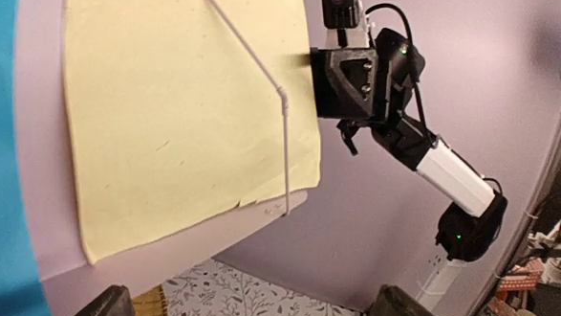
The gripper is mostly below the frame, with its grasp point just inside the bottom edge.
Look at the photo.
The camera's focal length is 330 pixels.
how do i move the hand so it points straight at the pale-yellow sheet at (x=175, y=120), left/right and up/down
Left by 1.7in and up by 0.8in
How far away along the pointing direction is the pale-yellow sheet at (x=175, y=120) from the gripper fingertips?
4.1in
